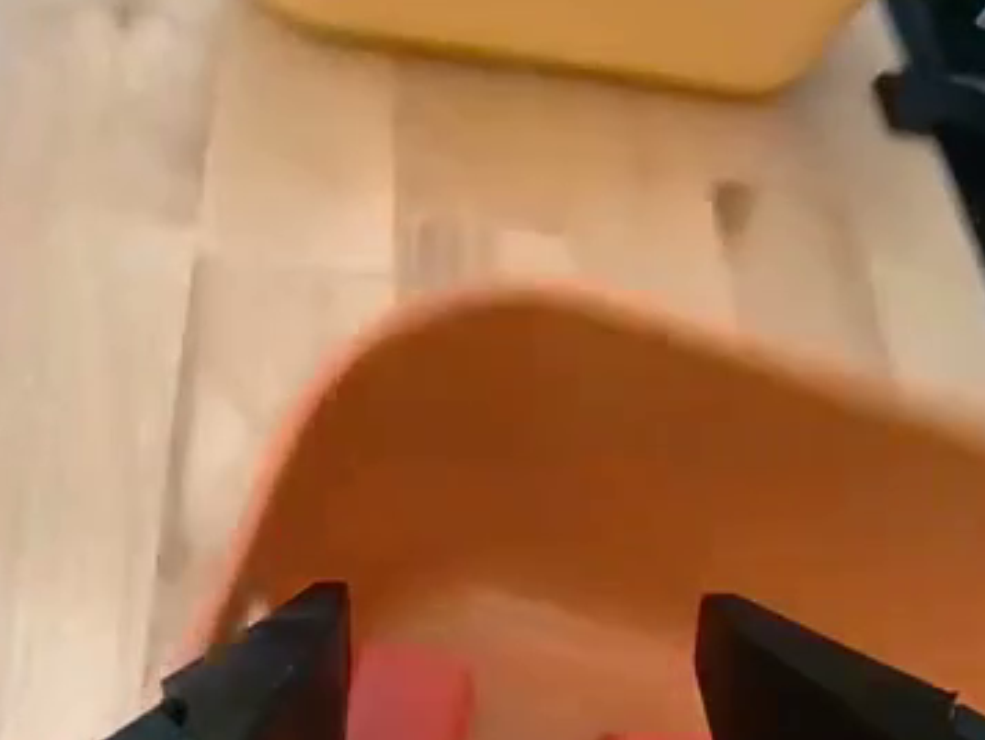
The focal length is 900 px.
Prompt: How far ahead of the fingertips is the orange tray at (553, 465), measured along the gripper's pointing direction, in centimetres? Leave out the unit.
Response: 5.4

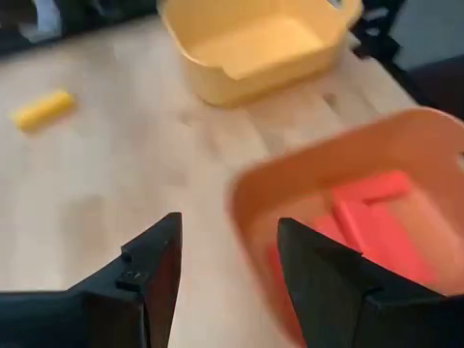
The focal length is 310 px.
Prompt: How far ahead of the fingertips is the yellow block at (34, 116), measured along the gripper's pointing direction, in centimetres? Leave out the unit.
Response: 28.5

